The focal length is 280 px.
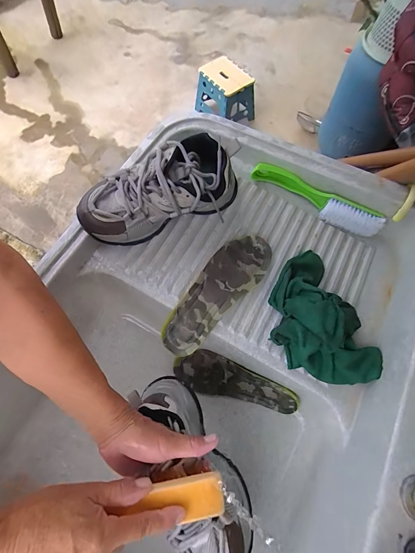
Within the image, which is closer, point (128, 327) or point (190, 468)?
point (190, 468)

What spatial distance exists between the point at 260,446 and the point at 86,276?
0.399 metres

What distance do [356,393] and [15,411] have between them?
0.511 m

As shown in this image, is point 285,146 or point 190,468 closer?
point 190,468

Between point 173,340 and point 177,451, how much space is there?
142mm

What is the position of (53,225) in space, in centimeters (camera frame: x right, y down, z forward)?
(-74.4, -24.9, 134.9)

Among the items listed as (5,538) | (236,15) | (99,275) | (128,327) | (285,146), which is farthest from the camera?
(236,15)

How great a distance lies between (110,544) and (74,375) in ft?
0.498

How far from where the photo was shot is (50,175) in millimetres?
1475

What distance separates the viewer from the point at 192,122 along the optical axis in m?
0.505

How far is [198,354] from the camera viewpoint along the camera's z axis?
0.517 meters

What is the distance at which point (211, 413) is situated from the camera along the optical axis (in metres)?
0.504

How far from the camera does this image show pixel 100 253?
430 millimetres

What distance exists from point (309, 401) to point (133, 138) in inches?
64.48

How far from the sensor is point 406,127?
906mm

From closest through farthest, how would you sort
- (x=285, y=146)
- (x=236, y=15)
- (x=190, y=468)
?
1. (x=190, y=468)
2. (x=285, y=146)
3. (x=236, y=15)

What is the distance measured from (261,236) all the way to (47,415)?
0.472 metres

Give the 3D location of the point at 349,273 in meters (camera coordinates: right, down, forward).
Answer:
(0.237, -0.005, 0.465)

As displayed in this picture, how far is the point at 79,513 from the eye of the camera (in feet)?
0.816

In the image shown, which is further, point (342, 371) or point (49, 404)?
point (49, 404)

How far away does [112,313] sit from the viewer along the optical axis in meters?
0.527

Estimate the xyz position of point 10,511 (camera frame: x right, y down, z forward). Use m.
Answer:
(-0.167, 0.200, 0.236)

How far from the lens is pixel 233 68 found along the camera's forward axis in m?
1.442
